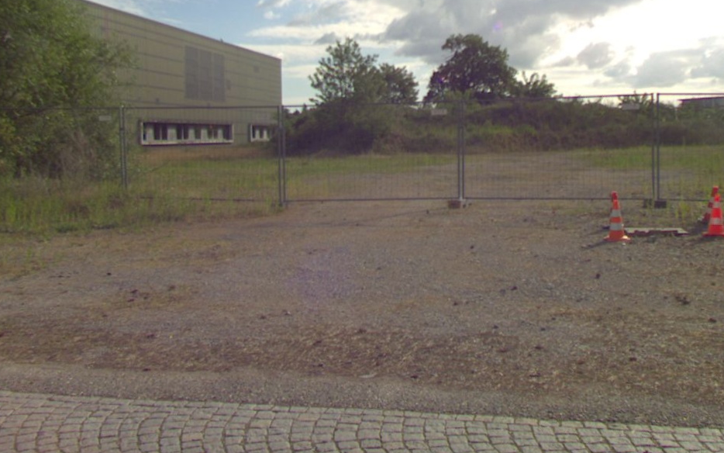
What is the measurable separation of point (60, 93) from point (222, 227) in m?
9.67

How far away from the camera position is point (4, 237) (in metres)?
12.1

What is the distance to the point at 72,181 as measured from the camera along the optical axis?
16.6 meters

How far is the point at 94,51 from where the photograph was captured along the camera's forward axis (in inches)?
861

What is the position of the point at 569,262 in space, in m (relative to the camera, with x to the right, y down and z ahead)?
(2.30, 0.37, 8.69)

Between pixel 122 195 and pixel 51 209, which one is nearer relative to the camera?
pixel 51 209

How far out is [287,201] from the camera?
15.8m

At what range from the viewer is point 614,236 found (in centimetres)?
996

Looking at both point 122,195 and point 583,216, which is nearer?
point 583,216

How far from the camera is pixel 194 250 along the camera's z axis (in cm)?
1025

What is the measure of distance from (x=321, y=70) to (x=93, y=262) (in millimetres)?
46221

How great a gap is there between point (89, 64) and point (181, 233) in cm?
1267

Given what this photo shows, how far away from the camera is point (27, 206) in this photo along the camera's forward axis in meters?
14.4

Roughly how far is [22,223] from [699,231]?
34.1 feet

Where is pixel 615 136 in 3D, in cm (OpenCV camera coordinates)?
(2208, -767, 6664)

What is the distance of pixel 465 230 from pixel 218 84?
62.6 m

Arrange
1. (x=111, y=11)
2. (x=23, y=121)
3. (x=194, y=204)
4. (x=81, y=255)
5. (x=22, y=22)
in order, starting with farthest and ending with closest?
(x=111, y=11) > (x=23, y=121) > (x=22, y=22) > (x=194, y=204) > (x=81, y=255)

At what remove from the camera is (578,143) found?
6421 cm

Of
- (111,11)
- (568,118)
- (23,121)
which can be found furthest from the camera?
(568,118)

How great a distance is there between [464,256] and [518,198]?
739 cm

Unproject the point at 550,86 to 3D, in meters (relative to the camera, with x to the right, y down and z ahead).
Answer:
(19.40, -13.98, 78.29)

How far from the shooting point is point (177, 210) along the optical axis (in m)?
13.8

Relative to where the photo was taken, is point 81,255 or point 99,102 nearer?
point 81,255
